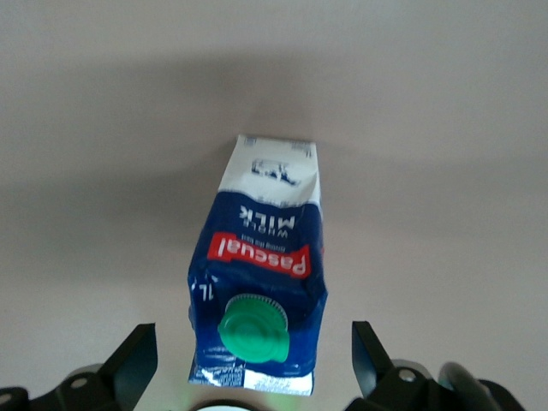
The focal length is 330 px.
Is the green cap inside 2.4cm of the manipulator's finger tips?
yes
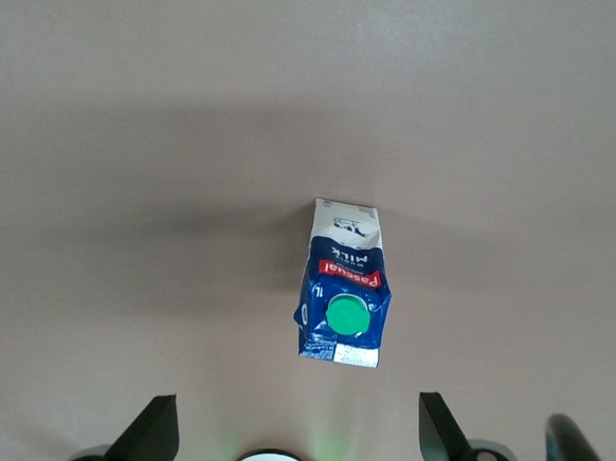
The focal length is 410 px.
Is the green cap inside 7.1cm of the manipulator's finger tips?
no
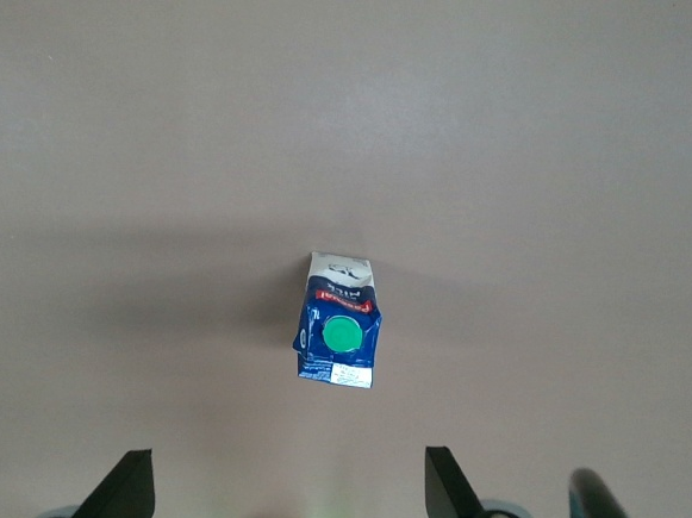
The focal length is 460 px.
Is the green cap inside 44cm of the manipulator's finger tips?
yes
